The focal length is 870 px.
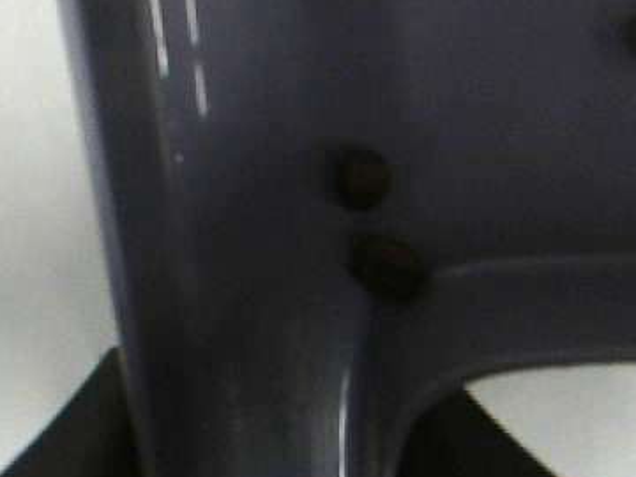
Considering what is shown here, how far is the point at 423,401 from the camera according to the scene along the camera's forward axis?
10.3cm

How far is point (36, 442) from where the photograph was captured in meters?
0.089

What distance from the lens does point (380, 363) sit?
12.7 centimetres

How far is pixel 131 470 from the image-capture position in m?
0.103

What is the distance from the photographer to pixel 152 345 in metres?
0.132

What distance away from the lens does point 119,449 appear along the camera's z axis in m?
0.096

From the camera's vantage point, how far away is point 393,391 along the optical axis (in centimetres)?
11.4
